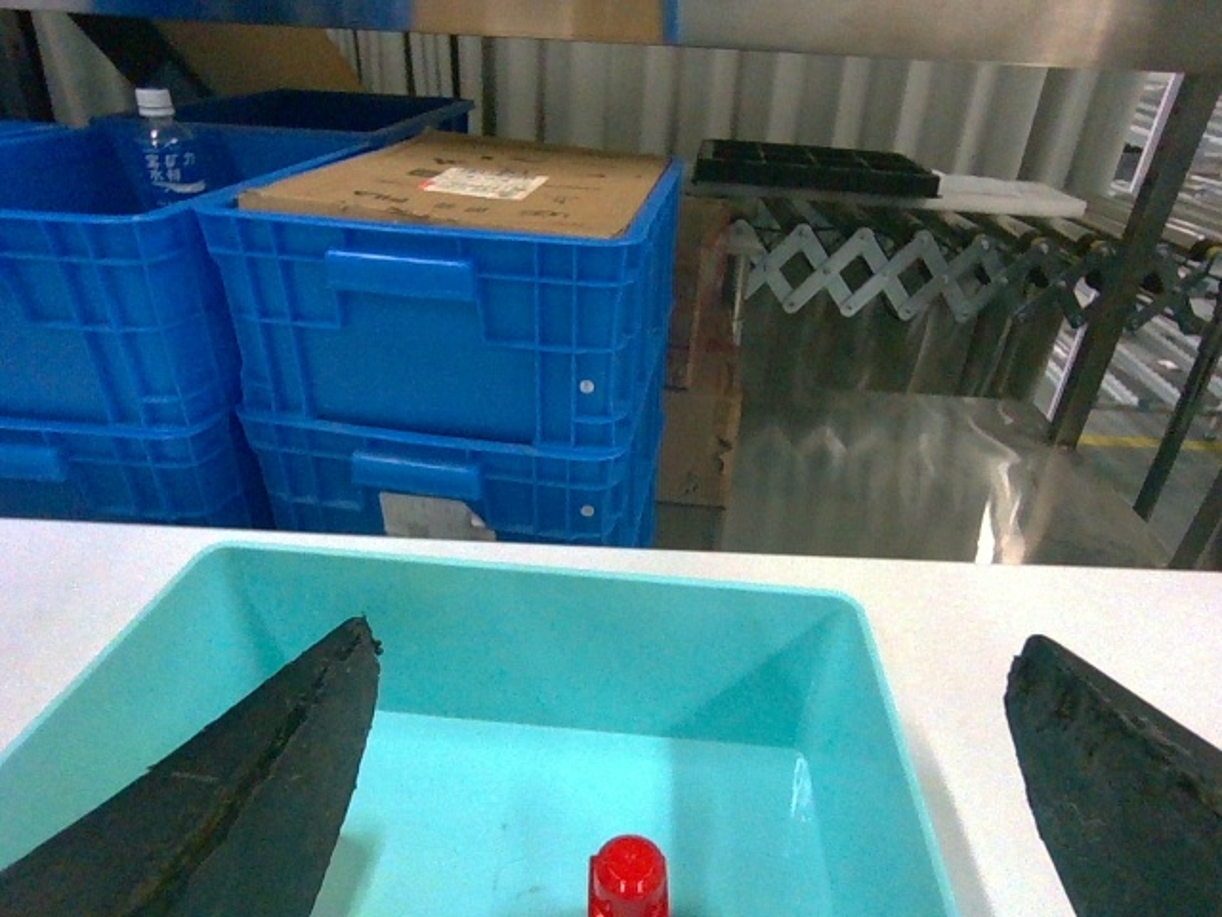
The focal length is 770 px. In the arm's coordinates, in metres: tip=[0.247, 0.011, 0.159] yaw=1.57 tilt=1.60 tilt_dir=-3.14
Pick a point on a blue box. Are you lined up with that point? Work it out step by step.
Blue box: at (575, 640)
Going straight down, the gripper lands: below the picture
Offset right in the picture ≈ -0.032 m
Offset up in the picture ≈ 0.208 m
Picture right, in the arm's axes = (cos(yaw), sin(yaw)) = (cos(1.57), sin(1.57)) = (0.001, 1.000)
Picture up, in the arm's axes = (-sin(yaw), cos(yaw)) = (-1.000, 0.001)
Move = offset right · picture right + offset up · picture up = -0.032 · (0.001, 1.000) + 0.208 · (-1.000, 0.001) = (-0.208, -0.032) m
New position = tip + move = (0.247, 0.011) + (-0.208, -0.032) = (0.039, -0.021) m
Length of the move = √((-0.208)² + (-0.032)²) = 0.210 m
Lined up (within 0.02 m)? 0.210 ≥ 0.02, so no
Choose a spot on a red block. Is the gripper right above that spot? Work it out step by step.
Red block: at (629, 885)
Going straight down, the gripper lands: below the picture
Offset right in the picture ≈ -0.005 m
Offset up in the picture ≈ 0.081 m
Picture right, in the arm's axes = (cos(yaw), sin(yaw)) = (cos(1.57), sin(1.57)) = (0.001, 1.000)
Picture up, in the arm's axes = (-sin(yaw), cos(yaw)) = (-1.000, 0.001)
Move = offset right · picture right + offset up · picture up = -0.005 · (0.001, 1.000) + 0.081 · (-1.000, 0.001) = (-0.081, -0.005) m
New position = tip + move = (0.247, 0.011) + (-0.081, -0.005) = (0.166, 0.006) m
Length of the move = √((-0.081)² + (-0.005)²) = 0.081 m
Lined up (within 0.02 m)? 0.081 ≥ 0.02, so no
